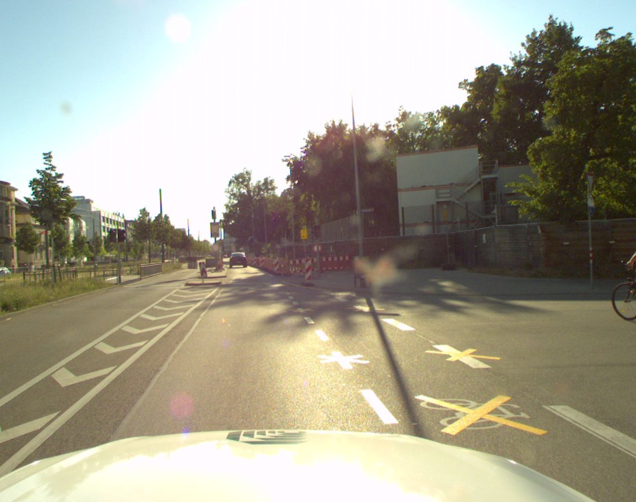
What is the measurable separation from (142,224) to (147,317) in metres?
31.8

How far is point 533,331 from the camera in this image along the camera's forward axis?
8855mm

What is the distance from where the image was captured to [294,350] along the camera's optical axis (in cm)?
748

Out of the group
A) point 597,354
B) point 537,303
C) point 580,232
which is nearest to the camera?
point 597,354

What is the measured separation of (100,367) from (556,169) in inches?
771

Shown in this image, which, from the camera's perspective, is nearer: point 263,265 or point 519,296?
point 519,296

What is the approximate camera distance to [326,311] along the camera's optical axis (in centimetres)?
1239

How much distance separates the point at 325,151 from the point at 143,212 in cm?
2288

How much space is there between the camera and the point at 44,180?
21.2m

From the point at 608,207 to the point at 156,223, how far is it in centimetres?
4147

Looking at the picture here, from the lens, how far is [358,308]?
43.0ft

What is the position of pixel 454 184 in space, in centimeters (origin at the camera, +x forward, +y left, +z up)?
(3697, -962, 478)

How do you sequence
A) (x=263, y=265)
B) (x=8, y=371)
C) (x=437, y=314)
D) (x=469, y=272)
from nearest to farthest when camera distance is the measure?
(x=8, y=371) < (x=437, y=314) < (x=469, y=272) < (x=263, y=265)

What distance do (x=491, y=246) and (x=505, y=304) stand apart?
452 inches

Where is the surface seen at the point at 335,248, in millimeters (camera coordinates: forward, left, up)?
(35492, -1029, 167)

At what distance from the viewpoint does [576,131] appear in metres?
19.0

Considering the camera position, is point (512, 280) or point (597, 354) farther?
point (512, 280)

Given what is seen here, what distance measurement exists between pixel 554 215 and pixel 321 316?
13.1 metres

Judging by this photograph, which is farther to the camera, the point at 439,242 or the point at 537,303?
the point at 439,242

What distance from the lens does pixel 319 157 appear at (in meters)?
55.6

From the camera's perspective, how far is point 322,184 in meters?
51.6

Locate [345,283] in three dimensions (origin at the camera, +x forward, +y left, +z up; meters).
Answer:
(23.49, -1.12, -1.49)

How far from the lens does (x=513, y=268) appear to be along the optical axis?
22.4m
